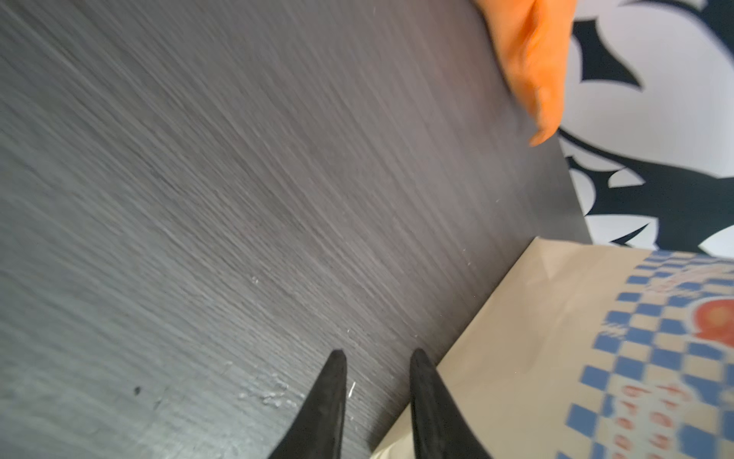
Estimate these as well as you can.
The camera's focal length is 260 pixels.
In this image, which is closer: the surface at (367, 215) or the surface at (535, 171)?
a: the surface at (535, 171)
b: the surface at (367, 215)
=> b
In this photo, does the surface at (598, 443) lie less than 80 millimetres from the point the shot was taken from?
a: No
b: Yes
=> a
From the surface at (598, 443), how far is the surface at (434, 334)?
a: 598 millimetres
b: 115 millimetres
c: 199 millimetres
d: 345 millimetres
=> b
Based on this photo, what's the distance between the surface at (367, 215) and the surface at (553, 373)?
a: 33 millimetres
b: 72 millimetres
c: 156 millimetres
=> c
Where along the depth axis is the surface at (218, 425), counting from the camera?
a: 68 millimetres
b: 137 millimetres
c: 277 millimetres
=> b
